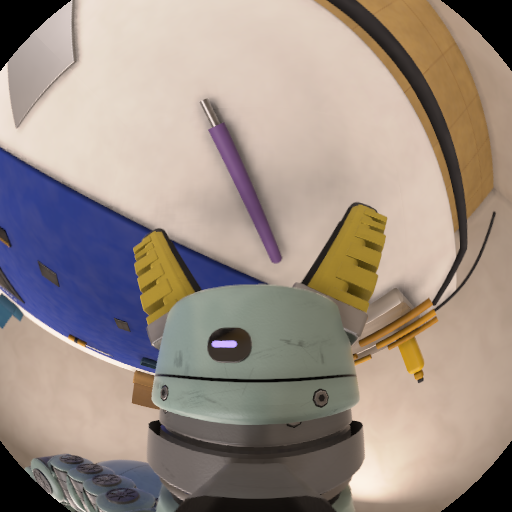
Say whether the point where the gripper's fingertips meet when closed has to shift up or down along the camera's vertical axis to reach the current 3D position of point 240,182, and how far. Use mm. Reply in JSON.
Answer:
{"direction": "up", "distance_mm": 36}

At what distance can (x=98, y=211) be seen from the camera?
132 mm

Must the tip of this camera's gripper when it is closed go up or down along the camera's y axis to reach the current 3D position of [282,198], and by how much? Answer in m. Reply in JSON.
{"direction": "up", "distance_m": 0.031}

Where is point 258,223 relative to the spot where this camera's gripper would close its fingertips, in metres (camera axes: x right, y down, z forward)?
(0.002, -0.011, 0.032)

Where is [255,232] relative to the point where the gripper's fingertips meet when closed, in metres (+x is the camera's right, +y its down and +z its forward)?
(0.000, -0.006, 0.053)

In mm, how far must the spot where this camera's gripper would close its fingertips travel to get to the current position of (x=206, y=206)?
58

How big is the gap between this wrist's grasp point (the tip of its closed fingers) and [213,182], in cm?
5.5

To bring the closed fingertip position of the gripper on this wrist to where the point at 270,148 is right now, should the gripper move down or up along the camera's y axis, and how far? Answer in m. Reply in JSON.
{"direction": "up", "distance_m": 0.061}

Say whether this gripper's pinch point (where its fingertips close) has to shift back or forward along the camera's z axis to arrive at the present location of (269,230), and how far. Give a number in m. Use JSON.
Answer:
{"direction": "forward", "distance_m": 0.040}

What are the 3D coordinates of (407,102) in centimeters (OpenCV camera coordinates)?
(12.0, -12.2, 8.0)

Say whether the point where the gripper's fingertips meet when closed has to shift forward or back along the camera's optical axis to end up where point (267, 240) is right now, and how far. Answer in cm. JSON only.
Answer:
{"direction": "forward", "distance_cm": 4.4}

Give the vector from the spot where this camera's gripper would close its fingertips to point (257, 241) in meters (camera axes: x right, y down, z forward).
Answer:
(0.001, 0.001, 0.060)

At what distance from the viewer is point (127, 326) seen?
0.294 metres

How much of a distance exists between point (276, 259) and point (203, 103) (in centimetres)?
14.2

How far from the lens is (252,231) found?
0.555 feet

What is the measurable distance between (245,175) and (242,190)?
0.011 metres

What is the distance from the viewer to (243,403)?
28 mm

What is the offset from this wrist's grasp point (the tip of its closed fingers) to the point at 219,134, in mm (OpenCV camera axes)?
(-23, -61, -17)

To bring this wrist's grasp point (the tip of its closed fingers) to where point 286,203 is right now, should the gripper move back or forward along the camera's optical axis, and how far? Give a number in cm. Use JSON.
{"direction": "forward", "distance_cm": 3.3}
